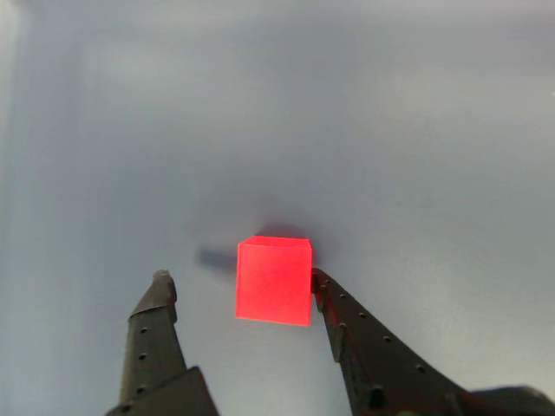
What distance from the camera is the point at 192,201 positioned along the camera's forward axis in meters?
0.146

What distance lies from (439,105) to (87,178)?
0.794 feet

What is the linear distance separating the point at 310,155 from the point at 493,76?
131 millimetres

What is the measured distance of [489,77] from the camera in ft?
0.449

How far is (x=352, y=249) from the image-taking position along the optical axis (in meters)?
0.144

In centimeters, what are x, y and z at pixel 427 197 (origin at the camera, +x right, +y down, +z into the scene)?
(10.3, -0.7, 14.1)

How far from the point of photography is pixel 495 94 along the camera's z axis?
0.137 m

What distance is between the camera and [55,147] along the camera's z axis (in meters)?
0.147

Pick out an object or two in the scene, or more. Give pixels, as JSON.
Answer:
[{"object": "red cube", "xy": [273, 281]}, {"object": "grey mat", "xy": [416, 130]}]

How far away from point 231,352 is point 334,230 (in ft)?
0.367

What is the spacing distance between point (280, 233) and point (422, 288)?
103mm

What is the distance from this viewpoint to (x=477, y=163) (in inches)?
5.49

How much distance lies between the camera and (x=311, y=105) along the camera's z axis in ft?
0.464

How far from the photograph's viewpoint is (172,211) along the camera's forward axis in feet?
0.483

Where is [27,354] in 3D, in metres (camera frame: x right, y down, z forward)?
(-0.185, 0.111, 0.155)
